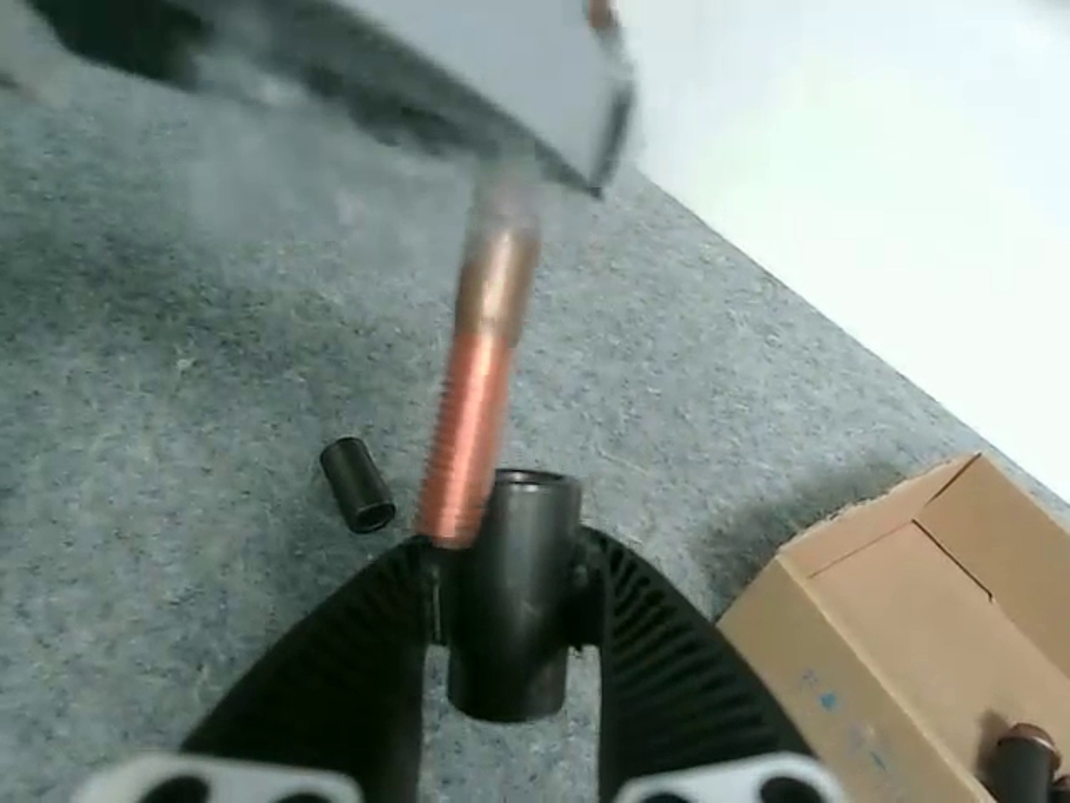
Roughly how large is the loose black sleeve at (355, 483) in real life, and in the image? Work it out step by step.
True size ≈ 3.8 cm
Edges: (334, 441), (378, 529)
Size in pixels = sqrt((378 - 334)^2 + (529 - 441)^2) = 98 px
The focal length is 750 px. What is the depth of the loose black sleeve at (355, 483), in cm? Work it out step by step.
Distance from the camera = focal length * true size / size in pixels = 750 * 3.8 / 98 = 29.1 cm
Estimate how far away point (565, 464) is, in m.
0.34
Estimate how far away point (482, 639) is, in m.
0.11
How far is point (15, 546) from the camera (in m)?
0.24
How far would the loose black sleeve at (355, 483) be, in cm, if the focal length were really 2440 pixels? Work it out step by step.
Distance from the camera = focal length * true size / size in pixels = 2440 * 3.8 / 98 = 94.6 cm
